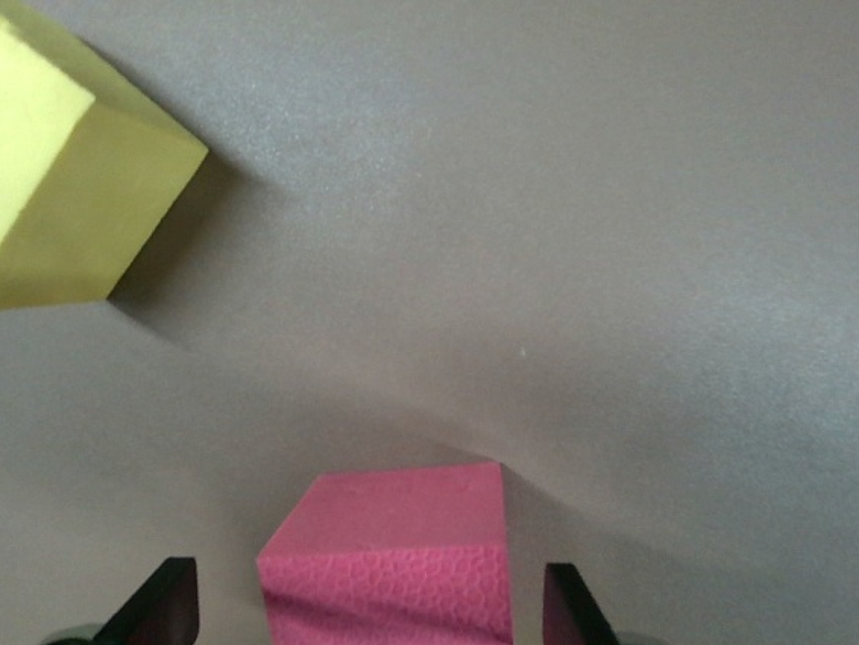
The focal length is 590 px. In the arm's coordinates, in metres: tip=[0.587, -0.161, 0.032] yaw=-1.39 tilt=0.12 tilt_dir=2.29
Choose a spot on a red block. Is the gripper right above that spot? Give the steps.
Red block: pixel (390, 600)
Spot straight below the gripper: (371, 593)
Gap right in the image ≈ 0.009 m
Gap up in the image ≈ 0.012 m
Image right, in the arm's axes = (cos(yaw), sin(yaw)) = (cos(-1.39), sin(-1.39)) = (0.180, -0.984)
Image up, in the arm's axes = (-sin(yaw), cos(yaw)) = (0.984, 0.180)
Move = gap right × image right + gap up × image up = 0.009 × (0.180, -0.984) + 0.012 × (0.984, 0.180) = (0.013, -0.007) m
Goal = tip + move = (0.587, -0.161) + (0.013, -0.007) = (0.600, -0.168) m
Length of the move = √(0.013² + (-0.007)²) = 0.015 m
Lined up (within 0.02 m)? 0.015 < 0.02, so yes
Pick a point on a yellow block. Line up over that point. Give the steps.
Yellow block: pixel (26, 154)
Spot straight below the gripper: (371, 593)
Gap right in the image ≈ -0.071 m
Gap up in the image ≈ 0.117 m
Image right, in the arm's axes = (cos(yaw), sin(yaw)) = (cos(-1.39), sin(-1.39)) = (0.180, -0.984)
Image up, in the arm's axes = (-sin(yaw), cos(yaw)) = (0.984, 0.180)
Move = gap right × image right + gap up × image up = -0.071 × (0.180, -0.984) + 0.117 × (0.984, 0.180) = (0.102, 0.091) m
Goal = tip + move = (0.587, -0.161) + (0.102, 0.091) = (0.689, -0.070) m
Length of the move = √(0.102² + 0.091²) = 0.137 m
Already lined up (within 0.02 m)? 0.137 ≥ 0.02, so no
